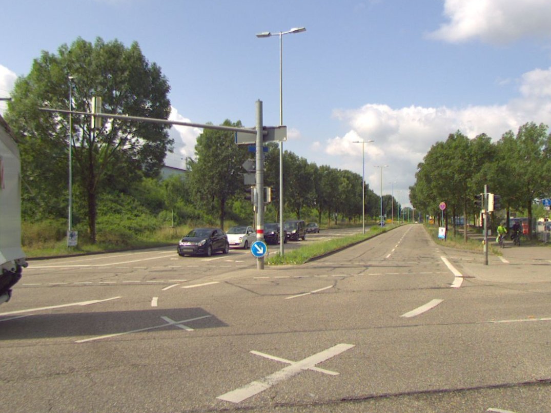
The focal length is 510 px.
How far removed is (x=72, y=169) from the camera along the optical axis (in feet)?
108

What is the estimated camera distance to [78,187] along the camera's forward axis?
34.8 meters

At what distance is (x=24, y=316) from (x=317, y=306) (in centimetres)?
573

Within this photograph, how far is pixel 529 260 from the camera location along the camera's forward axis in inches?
1027

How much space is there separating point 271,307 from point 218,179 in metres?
45.3

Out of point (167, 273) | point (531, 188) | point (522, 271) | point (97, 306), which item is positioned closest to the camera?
point (97, 306)

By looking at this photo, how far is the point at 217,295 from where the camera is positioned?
12365 mm

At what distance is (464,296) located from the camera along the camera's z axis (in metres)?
12.4

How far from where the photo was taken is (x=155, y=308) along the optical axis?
10347 mm

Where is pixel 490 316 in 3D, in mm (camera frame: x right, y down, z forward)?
(3865, 1928, 9386)

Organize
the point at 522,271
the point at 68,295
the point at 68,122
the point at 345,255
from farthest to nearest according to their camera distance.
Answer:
the point at 68,122 > the point at 345,255 > the point at 522,271 > the point at 68,295

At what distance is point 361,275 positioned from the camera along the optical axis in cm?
1726

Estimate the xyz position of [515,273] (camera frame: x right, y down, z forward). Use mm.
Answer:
(8516, 2302, 18531)

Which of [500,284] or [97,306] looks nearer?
[97,306]

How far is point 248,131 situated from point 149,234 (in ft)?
87.1

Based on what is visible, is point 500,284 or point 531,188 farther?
point 531,188

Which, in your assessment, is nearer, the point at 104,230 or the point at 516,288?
the point at 516,288

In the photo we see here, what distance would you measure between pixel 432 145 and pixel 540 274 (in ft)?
78.8

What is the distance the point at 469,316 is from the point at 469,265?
46.3ft

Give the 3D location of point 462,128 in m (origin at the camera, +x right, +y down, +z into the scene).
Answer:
(14.48, -5.84, 40.76)

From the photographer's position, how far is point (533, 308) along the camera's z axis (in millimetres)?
10544

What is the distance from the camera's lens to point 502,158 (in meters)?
42.8

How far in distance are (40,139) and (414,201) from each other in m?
55.1
